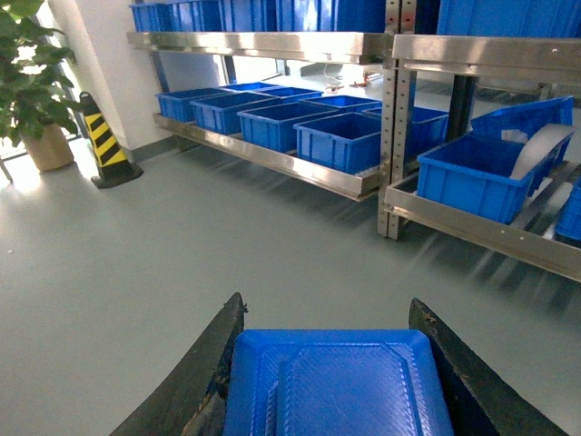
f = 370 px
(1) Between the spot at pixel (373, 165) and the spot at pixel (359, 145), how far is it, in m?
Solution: approx 0.154 m
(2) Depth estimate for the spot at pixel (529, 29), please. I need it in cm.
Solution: About 93.7 cm.
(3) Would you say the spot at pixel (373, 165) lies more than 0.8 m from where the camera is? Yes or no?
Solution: Yes.
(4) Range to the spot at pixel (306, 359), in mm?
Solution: Maybe 72 mm.
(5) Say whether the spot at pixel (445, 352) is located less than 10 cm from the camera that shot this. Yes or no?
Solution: Yes.
